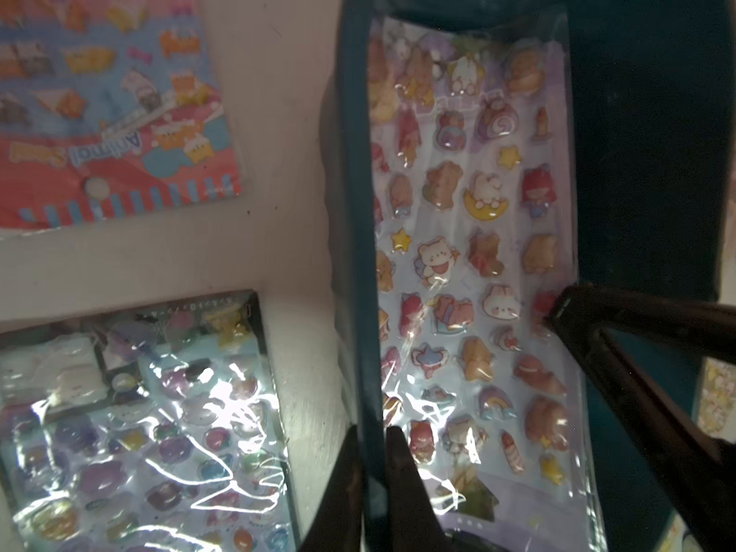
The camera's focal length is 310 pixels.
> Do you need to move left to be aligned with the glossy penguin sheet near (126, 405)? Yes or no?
Yes
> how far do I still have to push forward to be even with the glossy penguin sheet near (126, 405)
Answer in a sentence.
The forward offset of the glossy penguin sheet near (126, 405) from the gripper's fingertips along the approach axis is 2.3cm.
